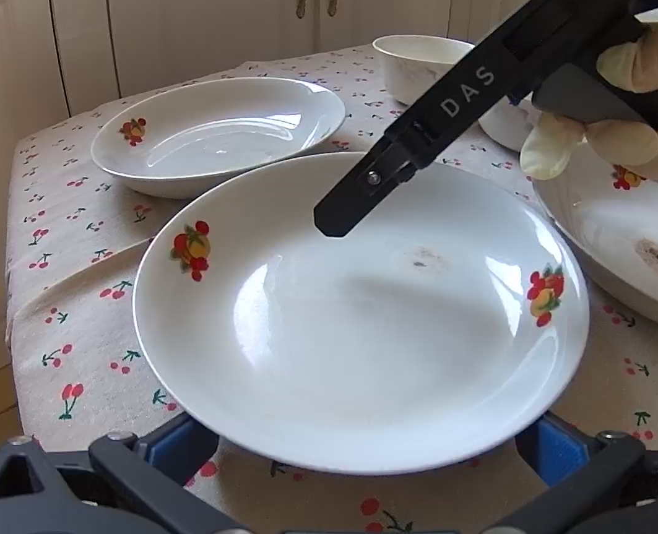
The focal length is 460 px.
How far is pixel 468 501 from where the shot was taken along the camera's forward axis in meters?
0.13

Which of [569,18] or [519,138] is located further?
[519,138]

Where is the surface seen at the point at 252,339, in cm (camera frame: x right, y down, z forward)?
(-3.0, 2.8, 17.6)

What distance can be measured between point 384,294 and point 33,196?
11.06 inches

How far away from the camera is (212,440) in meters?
0.13

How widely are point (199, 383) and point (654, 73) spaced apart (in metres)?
0.19

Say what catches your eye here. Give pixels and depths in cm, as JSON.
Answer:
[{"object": "held plate", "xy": [362, 327], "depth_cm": 18.1}, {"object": "bowl", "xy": [424, 67], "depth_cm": 34.4}]

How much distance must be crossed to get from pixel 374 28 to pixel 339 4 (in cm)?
10.7

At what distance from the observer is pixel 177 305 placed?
17.2 centimetres

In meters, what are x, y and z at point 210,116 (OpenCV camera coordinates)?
(-0.100, -0.126, 0.365)

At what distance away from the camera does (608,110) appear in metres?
0.15

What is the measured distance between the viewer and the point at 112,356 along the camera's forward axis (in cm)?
18.3

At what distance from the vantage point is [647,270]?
209 millimetres

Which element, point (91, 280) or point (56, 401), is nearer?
point (56, 401)

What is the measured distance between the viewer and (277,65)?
512mm

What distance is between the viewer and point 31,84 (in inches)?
21.34

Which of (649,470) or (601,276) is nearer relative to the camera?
(649,470)

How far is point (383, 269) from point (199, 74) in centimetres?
65.4
